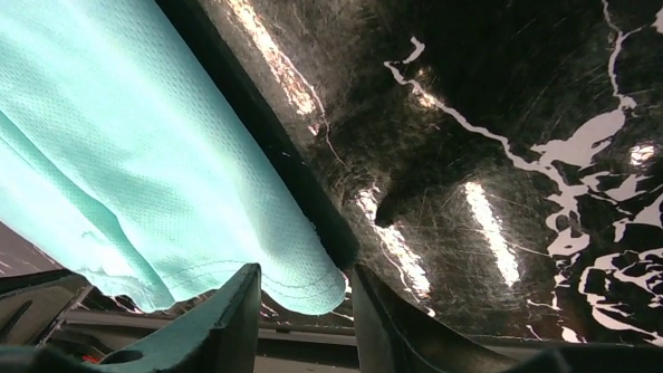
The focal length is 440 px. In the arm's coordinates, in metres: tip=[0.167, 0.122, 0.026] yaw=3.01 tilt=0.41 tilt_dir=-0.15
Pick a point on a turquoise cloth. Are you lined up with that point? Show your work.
Turquoise cloth: pixel (94, 135)
Spot straight below the gripper: (317, 251)
Gap right in the picture ≈ -0.087 m
Gap up in the picture ≈ 0.027 m
Picture right, in the arm's axes = (cos(yaw), sin(yaw)) = (cos(3.01), sin(3.01)) = (-0.991, 0.131)
Picture up, in the arm's axes = (-sin(yaw), cos(yaw)) = (-0.131, -0.991)
Move = gap right × picture right + gap up × picture up = -0.087 × (-0.991, 0.131) + 0.027 × (-0.131, -0.991) = (0.083, -0.038) m
New position = tip + move = (0.167, 0.122) + (0.083, -0.038) = (0.250, 0.084) m
Distance to move = √(0.083² + (-0.038)²) = 0.091 m
Lined up (within 0.02 m)? 0.091 ≥ 0.02, so no
